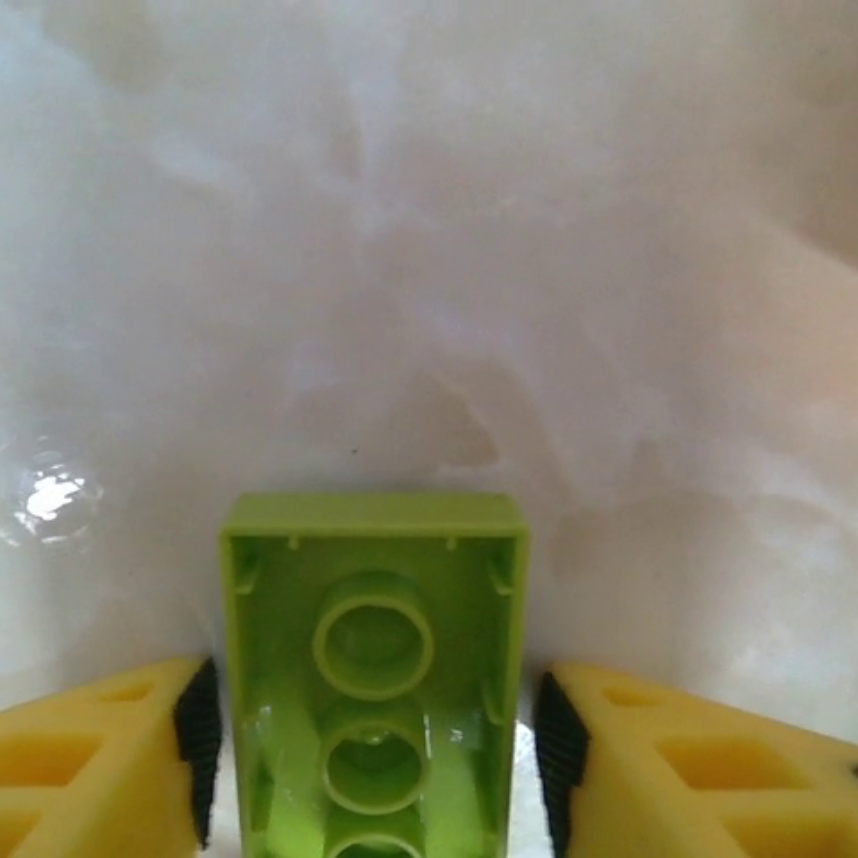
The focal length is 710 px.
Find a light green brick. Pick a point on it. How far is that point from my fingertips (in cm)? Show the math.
Where the fingertips would meet: pixel (380, 691), depth ≈ 9.4 cm
Light green brick: pixel (372, 687), depth ≈ 8.1 cm
Forward = object depth - fingertip depth = 8.1 - 9.4 = -1.3 cm
Right of the fingertips ≈ -0.1 cm
Down from the fingertips ≈ -0.5 cm
Distance = sqrt(forward^2 + right^2 + down^2) = sqrt((-1.3)^2 + (-0.1)^2 + (-0.5)^2) = 1.4 cm
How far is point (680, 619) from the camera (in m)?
0.089
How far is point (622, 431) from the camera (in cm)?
8.2
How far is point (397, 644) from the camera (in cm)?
8.2
